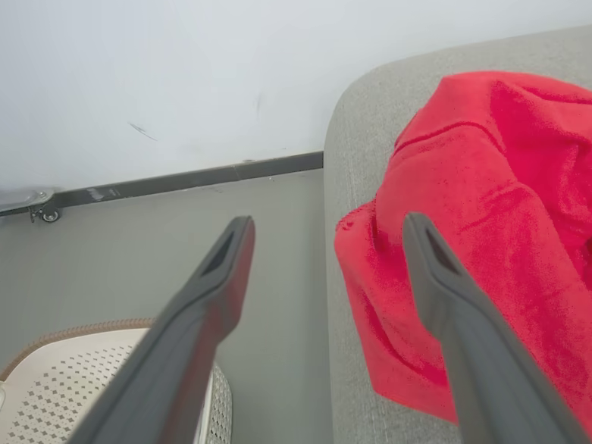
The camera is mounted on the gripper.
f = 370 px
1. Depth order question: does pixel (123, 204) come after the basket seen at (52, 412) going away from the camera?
yes
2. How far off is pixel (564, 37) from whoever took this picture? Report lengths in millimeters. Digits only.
381
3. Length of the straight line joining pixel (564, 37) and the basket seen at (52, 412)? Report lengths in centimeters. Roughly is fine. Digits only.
81
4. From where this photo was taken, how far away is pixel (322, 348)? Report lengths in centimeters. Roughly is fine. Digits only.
61
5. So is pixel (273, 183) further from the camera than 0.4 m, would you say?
yes
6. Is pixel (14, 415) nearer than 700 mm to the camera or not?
yes
